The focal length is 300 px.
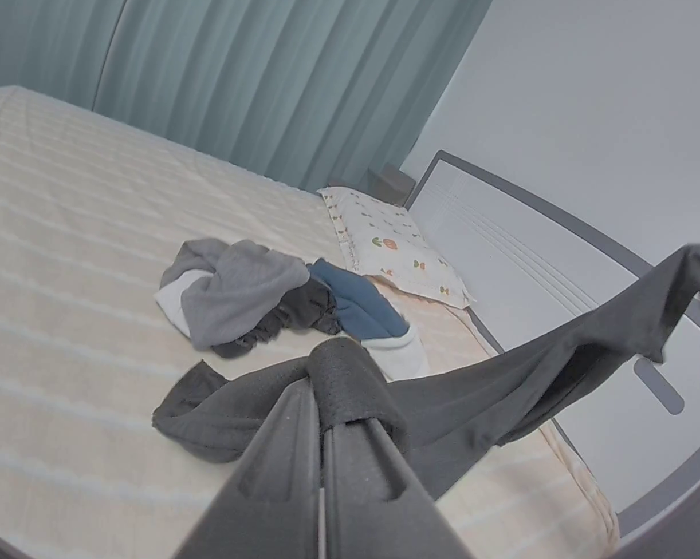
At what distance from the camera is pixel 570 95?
2.565ft

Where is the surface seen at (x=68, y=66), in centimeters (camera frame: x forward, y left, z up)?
(82.3, 137.2, 100.0)

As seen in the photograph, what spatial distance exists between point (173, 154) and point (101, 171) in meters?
0.360

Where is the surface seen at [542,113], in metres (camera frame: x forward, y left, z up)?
(0.891, -0.728, 0.581)

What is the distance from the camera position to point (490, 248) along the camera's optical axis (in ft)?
3.222

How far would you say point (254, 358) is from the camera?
439 millimetres

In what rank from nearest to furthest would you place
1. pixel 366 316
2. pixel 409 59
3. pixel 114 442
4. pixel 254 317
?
1. pixel 114 442
2. pixel 254 317
3. pixel 366 316
4. pixel 409 59

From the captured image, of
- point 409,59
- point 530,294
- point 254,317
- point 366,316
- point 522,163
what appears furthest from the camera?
point 409,59

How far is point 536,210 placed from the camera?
33.59 inches

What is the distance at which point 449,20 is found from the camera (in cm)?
122.0

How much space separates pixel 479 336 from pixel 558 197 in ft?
1.635

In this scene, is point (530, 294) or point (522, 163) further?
point (522, 163)

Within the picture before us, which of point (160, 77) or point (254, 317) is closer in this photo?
point (254, 317)

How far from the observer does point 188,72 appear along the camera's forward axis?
107.1 cm

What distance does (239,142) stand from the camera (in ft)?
4.434

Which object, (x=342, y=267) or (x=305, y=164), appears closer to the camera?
(x=342, y=267)

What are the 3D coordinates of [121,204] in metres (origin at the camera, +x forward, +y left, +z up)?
(0.526, 0.502, 0.152)

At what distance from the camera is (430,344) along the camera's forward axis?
73.6cm

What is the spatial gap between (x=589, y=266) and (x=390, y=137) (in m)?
1.286

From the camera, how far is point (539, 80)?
90.3 centimetres

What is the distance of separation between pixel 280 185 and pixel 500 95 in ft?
3.456

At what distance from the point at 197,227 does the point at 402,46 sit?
56.39 inches

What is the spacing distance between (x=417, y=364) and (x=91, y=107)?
177.7cm
